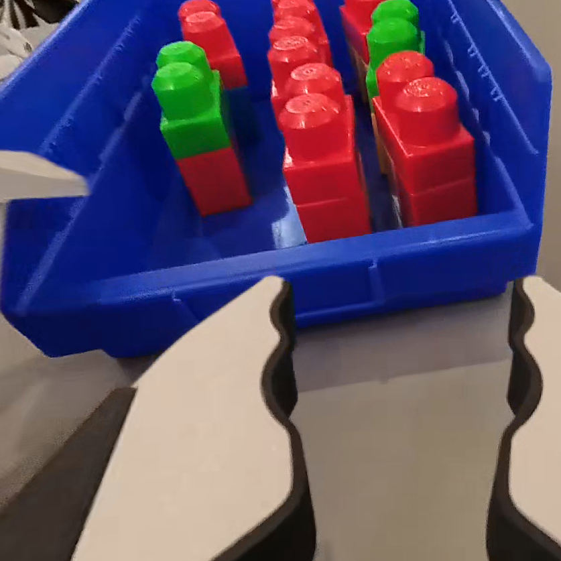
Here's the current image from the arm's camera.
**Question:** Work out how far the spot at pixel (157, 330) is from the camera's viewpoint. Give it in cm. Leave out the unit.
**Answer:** 23.7

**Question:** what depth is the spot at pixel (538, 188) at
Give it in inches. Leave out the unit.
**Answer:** 7.1

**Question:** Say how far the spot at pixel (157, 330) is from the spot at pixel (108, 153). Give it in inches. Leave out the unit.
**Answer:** 4.8

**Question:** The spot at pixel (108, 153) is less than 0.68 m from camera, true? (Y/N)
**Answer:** Y.

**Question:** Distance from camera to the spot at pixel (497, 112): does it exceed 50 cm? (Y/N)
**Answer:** N.

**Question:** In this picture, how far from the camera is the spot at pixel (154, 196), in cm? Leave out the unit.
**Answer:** 34.9

